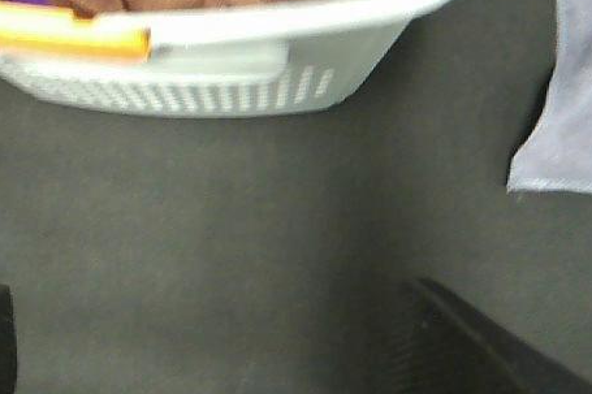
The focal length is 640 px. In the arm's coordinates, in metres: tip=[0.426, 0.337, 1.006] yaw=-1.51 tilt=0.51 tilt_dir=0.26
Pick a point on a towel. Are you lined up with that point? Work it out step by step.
Towel: pixel (570, 154)
Where the gripper would land: (242, 273)
Error right in the image: about 0.195 m
Error up in the image: about 0.074 m
Image right, in the arm's axes = (cos(yaw), sin(yaw)) = (cos(-1.51), sin(-1.51)) = (0.061, -0.998)
Image up, in the arm's axes = (-sin(yaw), cos(yaw)) = (0.998, 0.061)
Move = error right * image right + error up * image up = 0.195 * (0.061, -0.998) + 0.074 * (0.998, 0.061) = (0.086, -0.190) m
New position = tip + move = (0.426, 0.337) + (0.086, -0.190) = (0.512, 0.147) m
Length of the move = sqrt(0.086^2 + (-0.190)^2) = 0.209 m
Lined up (within 0.02 m)? 0.209 >= 0.02, so no
